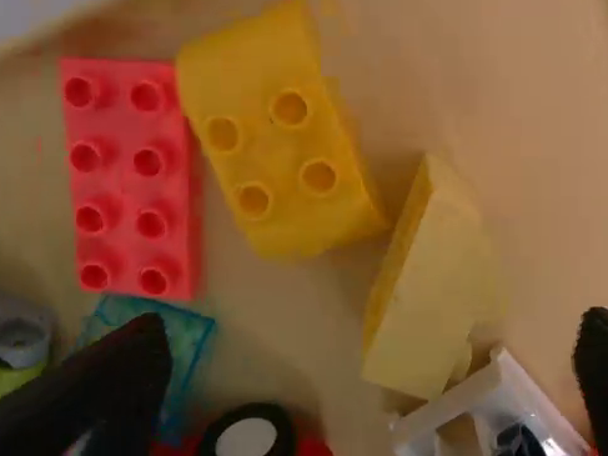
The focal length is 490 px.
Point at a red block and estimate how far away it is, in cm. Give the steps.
Pixel: (121, 184)
Endpoints: (122, 60), (144, 295)
Span in the image = sqrt((144 - 122)**2 + (295 - 60)**2) = 236 px
Real span ~ 6.4 cm
Depth = focal length * real span / span in the image = 490 * 6.4 / 236 = 13.3 cm
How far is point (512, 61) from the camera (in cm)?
12.0
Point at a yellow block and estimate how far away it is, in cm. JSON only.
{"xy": [261, 153], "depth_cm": 11.3}
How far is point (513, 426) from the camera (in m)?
0.14
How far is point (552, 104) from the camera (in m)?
0.12
